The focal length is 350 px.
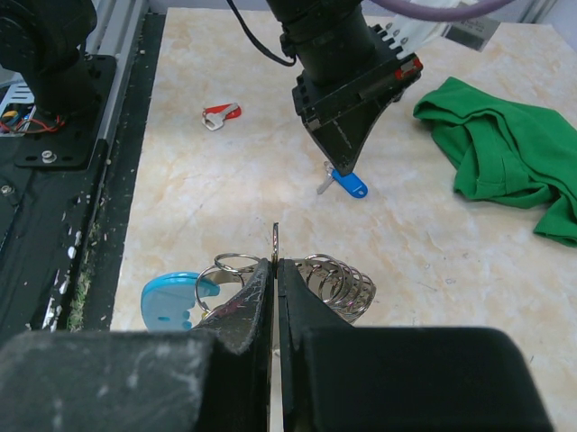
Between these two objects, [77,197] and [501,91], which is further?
[501,91]

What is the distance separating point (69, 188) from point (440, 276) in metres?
0.38

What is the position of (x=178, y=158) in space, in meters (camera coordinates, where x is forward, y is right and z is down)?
(0.397, -0.123, -0.068)

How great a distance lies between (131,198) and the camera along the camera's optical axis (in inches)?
14.76

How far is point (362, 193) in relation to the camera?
39.0cm

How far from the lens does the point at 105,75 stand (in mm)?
453

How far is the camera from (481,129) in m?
0.39

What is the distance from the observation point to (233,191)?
1.241ft

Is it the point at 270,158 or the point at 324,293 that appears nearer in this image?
the point at 324,293

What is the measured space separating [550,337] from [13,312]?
0.47m

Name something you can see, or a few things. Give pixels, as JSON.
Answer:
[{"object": "keyring", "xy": [335, 278]}]

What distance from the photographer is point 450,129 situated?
0.42 m

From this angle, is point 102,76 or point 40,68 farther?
point 102,76

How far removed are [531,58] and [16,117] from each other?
76.2cm

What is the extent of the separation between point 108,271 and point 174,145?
0.16 meters

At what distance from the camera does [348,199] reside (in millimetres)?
386

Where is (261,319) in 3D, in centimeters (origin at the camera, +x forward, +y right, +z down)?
(8.5, -0.6, 2.4)

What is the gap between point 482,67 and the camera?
561mm
